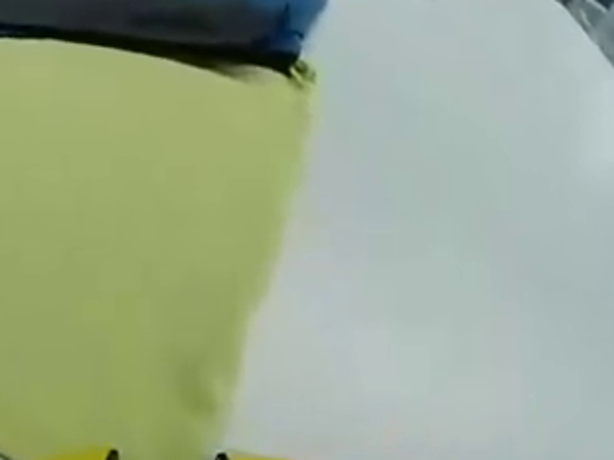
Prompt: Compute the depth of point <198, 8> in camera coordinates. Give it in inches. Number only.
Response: 10.8

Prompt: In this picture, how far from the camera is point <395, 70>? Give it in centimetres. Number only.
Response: 28.9

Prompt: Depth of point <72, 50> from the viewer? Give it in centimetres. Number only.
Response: 22.4

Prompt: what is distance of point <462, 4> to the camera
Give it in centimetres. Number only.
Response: 46.0

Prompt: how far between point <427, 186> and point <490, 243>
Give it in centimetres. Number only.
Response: 4.5

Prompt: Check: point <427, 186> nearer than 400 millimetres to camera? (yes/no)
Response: Yes.

